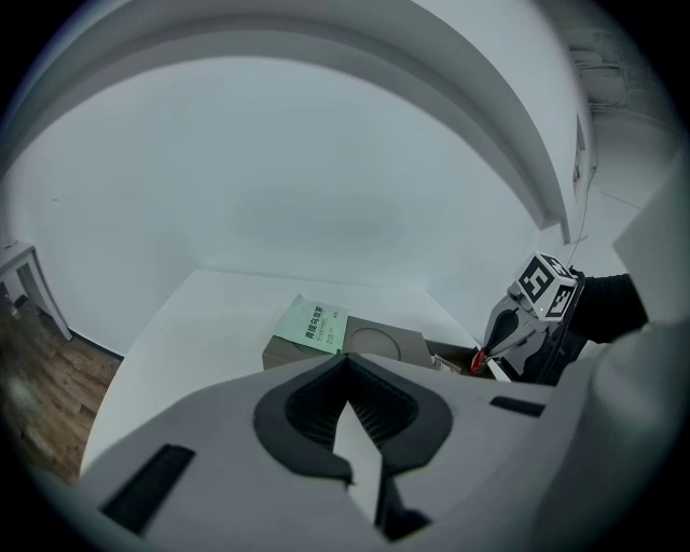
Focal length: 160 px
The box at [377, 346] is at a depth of 23 centimeters.
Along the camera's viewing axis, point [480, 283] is 73 centimeters out.
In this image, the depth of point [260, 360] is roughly 22 centimeters.
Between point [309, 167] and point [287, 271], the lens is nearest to point [309, 167].
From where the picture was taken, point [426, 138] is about 35 centimeters away.
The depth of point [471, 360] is 29 centimeters.
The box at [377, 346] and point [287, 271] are 33 centimeters apart.
